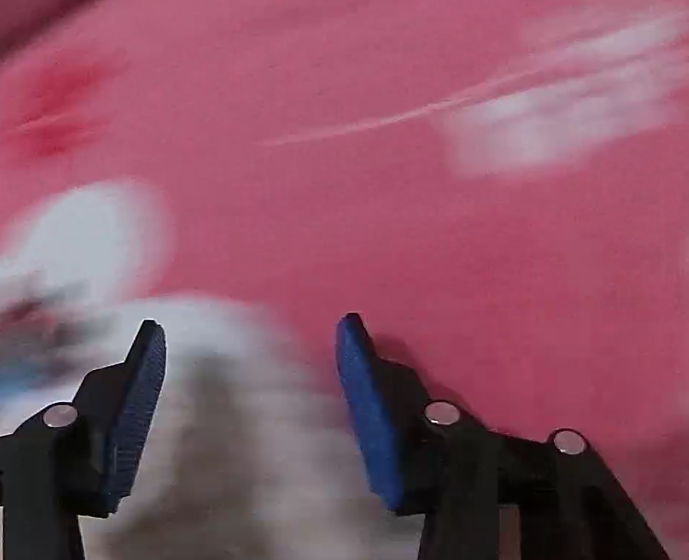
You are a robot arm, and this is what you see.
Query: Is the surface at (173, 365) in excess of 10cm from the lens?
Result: Yes
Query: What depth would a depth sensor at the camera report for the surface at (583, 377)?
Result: 11.0cm
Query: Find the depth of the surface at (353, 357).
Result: 10.5cm
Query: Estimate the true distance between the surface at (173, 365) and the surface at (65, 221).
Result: 10.6cm
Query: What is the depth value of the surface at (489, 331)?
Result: 12.0cm
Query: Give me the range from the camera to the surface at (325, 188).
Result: 15.6cm
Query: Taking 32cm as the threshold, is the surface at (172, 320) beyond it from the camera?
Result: No
